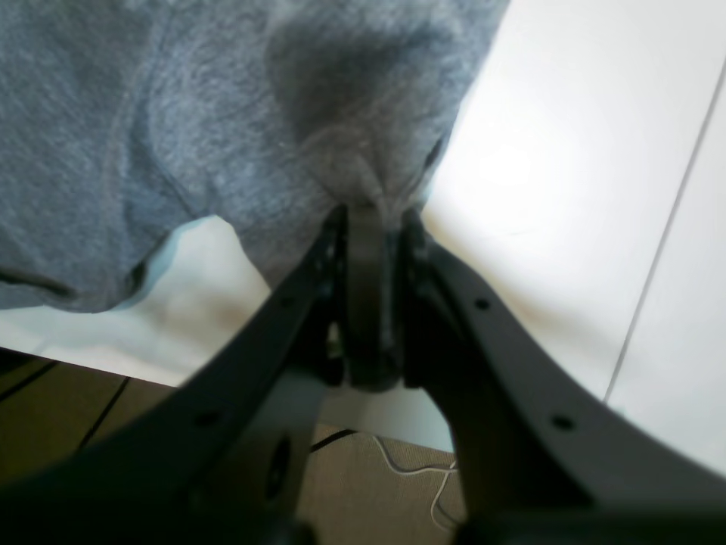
camera depth of the spot at (720,252) = 5.2 inches
depth at the spot at (494,453) = 2.6 inches
lens-to-spot at (114,459) distance = 2.0 inches
the spot at (371,483) depth = 43.0 inches
the spot at (332,264) distance from viewpoint = 3.8 inches
the spot at (640,25) observed depth = 4.7 inches
the spot at (720,252) / the spot at (332,264) distance = 5.2 inches
